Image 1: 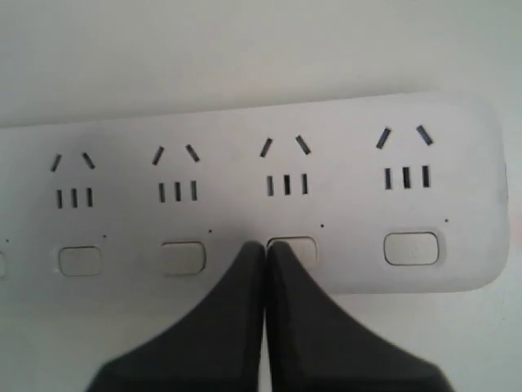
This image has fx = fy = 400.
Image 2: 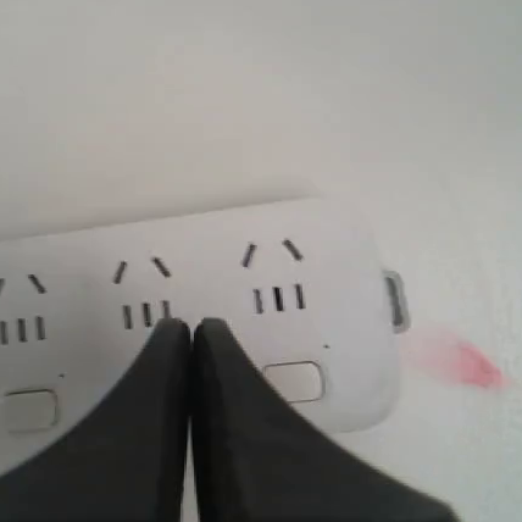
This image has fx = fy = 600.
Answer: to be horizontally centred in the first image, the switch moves left.
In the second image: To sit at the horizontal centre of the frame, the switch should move right.
